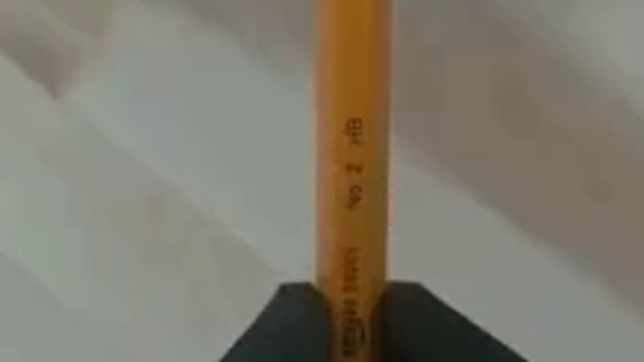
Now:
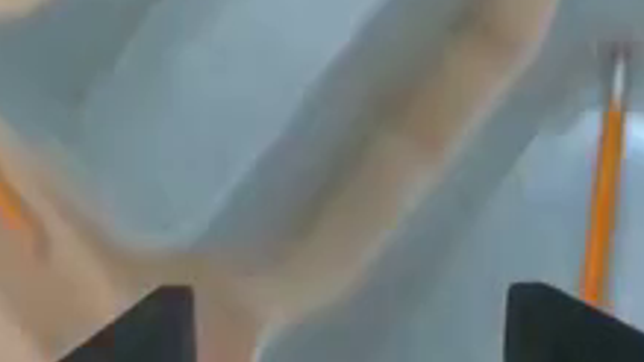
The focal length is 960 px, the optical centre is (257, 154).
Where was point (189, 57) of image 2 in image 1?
out of view
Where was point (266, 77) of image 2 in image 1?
out of view
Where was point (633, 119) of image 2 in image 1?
out of view
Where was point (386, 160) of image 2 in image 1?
out of view
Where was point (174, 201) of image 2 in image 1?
out of view
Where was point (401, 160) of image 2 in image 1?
out of view
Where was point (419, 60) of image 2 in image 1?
out of view
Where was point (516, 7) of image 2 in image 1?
out of view
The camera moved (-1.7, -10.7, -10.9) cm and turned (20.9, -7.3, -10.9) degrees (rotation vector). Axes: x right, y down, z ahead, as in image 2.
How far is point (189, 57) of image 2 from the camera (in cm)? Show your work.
Match in image 1: out of view, so can't triangulate
Depth: about 42.5 cm
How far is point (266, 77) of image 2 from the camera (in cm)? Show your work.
Match in image 1: out of view, so can't triangulate
Depth: about 41.1 cm
